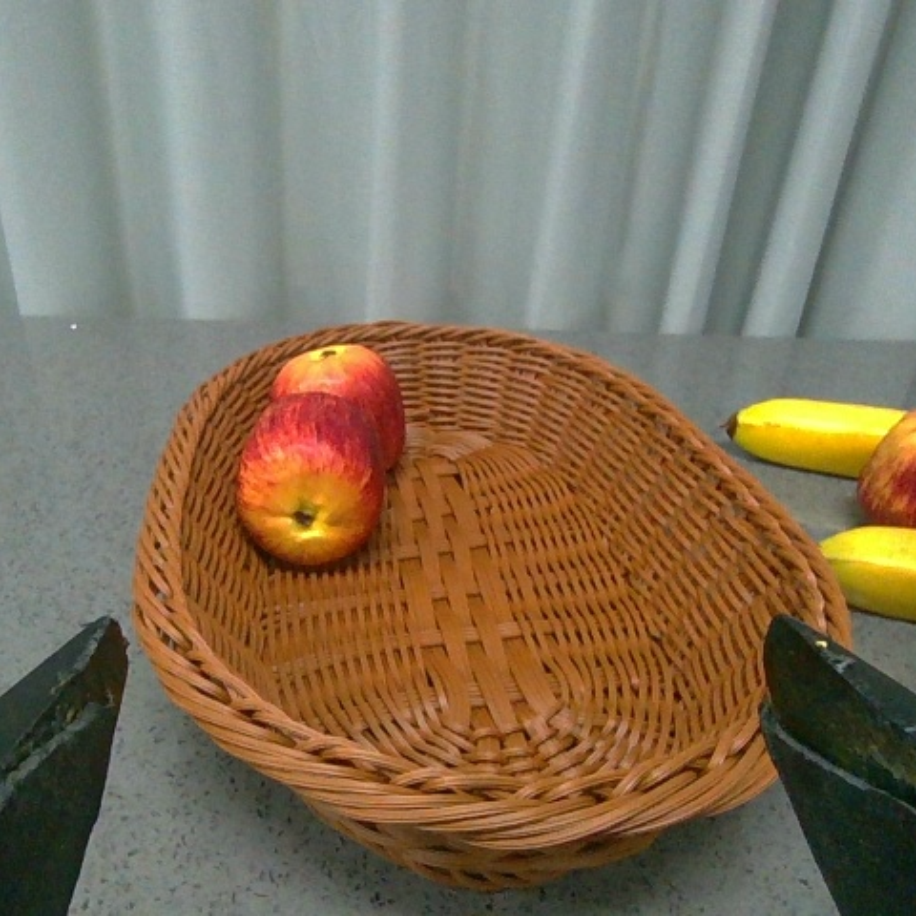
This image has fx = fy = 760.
The gap from the gripper tips to the apple basket seen at (514, 687) is around 19.5 cm.
The gap from the gripper tips to the red-and-yellow apple seen at (312, 476) is around 21.4 cm.
